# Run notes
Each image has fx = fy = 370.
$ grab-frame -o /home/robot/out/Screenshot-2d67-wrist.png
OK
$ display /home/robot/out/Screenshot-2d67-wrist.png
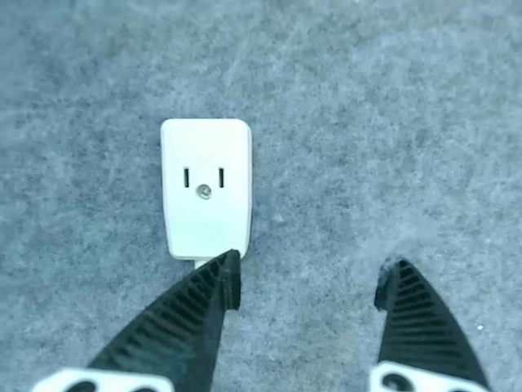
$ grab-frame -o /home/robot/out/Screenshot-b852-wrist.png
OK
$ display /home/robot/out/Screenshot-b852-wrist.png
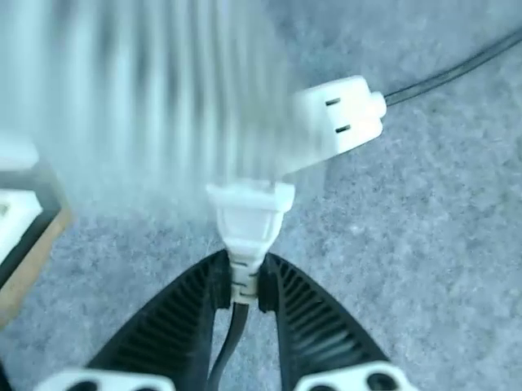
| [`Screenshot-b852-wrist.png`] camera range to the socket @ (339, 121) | 15 cm |
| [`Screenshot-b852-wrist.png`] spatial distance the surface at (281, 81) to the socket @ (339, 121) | 4 cm |
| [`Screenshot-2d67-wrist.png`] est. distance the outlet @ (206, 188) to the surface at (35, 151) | 7 cm |
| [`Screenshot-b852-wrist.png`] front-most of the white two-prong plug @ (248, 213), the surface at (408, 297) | the white two-prong plug @ (248, 213) |
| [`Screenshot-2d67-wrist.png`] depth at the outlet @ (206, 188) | 13 cm |
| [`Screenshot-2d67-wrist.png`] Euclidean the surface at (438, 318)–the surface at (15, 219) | 16 cm |
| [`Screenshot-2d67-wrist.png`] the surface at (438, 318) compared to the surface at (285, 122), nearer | the surface at (438, 318) |
